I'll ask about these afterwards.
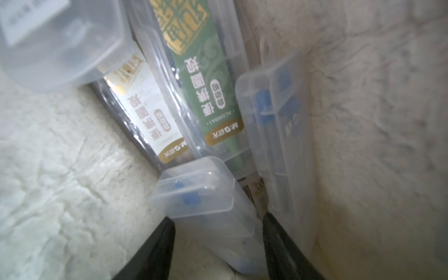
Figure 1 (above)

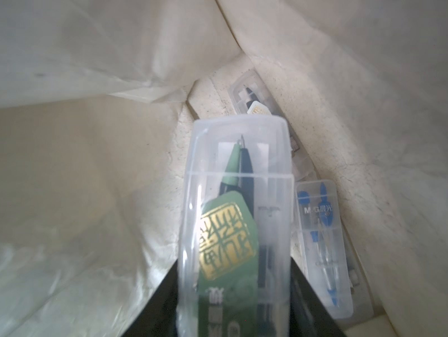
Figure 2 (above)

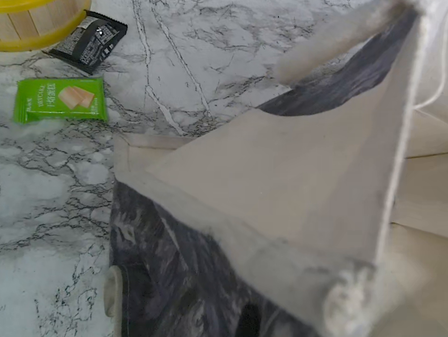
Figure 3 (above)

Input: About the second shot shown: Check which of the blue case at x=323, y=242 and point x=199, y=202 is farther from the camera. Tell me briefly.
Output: I'd go with the blue case at x=323, y=242.
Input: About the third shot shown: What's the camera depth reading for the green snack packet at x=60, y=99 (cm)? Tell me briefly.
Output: Roughly 33.1 cm from the viewpoint.
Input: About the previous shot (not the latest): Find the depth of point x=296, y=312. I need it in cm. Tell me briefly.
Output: 7.4 cm.
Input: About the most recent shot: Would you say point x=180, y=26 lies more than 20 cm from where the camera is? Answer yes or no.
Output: Yes
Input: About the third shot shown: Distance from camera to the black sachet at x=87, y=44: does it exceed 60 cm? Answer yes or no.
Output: No
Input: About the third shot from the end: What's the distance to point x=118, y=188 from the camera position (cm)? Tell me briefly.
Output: I'd estimate 8.7 cm.
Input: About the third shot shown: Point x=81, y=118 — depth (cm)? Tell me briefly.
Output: 34.2 cm from the camera.
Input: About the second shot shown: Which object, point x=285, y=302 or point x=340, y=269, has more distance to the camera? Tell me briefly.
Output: The more distant is point x=340, y=269.
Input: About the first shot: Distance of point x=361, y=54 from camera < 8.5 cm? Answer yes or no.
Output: Yes
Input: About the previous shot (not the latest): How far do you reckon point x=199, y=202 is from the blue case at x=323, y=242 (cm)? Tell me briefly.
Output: About 16.9 cm apart.
